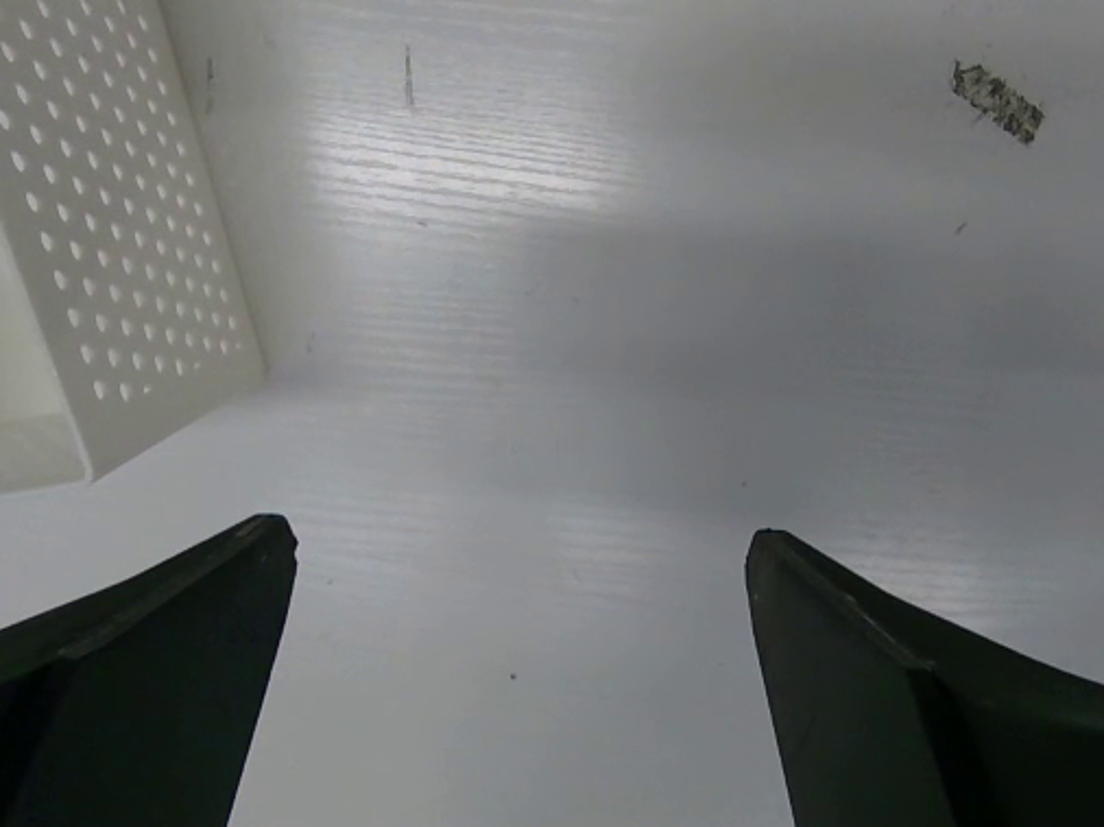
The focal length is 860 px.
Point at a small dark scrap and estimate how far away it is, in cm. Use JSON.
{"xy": [978, 86], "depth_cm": 24.7}
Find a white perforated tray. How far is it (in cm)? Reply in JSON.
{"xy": [53, 317], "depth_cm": 19.9}
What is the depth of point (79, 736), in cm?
8.5
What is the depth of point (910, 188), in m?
0.258
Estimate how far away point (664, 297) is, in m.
0.276
